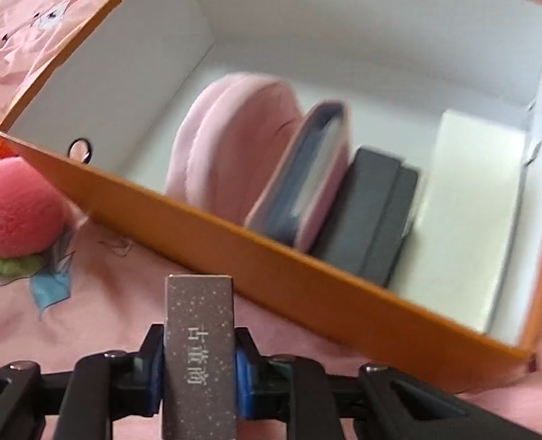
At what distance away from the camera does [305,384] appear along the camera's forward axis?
85mm

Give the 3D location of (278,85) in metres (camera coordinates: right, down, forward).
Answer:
(0.005, -0.063, 0.193)

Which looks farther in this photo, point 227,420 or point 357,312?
point 357,312

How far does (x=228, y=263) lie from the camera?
0.20 meters

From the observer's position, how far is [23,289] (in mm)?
281

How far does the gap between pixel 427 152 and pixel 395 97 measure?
5.6 centimetres

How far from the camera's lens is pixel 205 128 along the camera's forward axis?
17.5cm

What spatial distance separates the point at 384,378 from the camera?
86 mm

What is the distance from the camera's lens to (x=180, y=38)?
0.35 m

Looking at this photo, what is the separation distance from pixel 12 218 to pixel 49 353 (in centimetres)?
10.2

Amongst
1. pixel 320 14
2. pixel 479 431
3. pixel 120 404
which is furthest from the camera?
pixel 320 14

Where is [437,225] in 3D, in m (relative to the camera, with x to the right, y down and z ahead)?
(0.094, 0.002, 0.228)

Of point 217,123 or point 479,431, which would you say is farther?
point 217,123

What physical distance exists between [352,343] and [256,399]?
12.5 centimetres

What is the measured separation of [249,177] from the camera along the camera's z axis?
0.19 m

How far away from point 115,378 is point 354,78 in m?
0.30

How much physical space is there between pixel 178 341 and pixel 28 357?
211mm

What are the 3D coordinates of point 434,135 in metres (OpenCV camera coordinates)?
(0.118, -0.060, 0.286)

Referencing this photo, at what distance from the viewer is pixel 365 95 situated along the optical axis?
1.044ft

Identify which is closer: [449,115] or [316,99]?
[449,115]

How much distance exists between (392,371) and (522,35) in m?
0.25

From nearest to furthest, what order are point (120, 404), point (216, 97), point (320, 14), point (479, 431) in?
point (479, 431) → point (120, 404) → point (216, 97) → point (320, 14)

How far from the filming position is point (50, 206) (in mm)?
289
